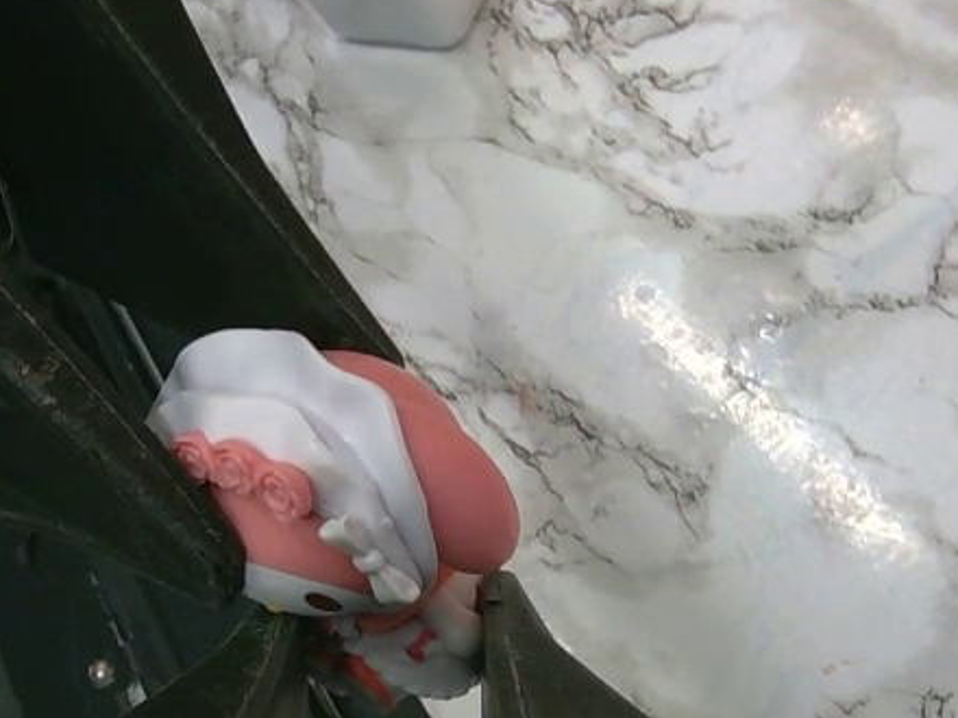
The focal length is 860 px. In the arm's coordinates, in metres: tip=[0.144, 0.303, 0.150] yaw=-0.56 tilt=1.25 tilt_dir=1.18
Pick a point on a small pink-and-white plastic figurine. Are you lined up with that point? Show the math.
Small pink-and-white plastic figurine: at (371, 514)
Spot straight below the gripper: (402, 593)
Offset right in the image ≈ 0.020 m (measured in the arm's xy plane; from this camera angle, the point appears left of the landing spot)
Offset up in the image ≈ 0.000 m
Image right, in the arm's axes = (cos(yaw), sin(yaw)) = (cos(-0.56), sin(-0.56)) = (0.847, -0.531)
Image up, in the arm's axes = (-sin(yaw), cos(yaw)) = (0.531, 0.847)
Move = offset right × image right + offset up × image up = 0.020 × (0.847, -0.531) + 0.000 × (0.531, 0.847) = (0.017, -0.011) m
Target = tip + move = (0.144, 0.303) + (0.017, -0.011) = (0.161, 0.292) m
Distance to move = √(0.017² + (-0.011)²) = 0.02025 m
Lined up (within 0.02 m)? 0.02025 ≥ 0.02, so no
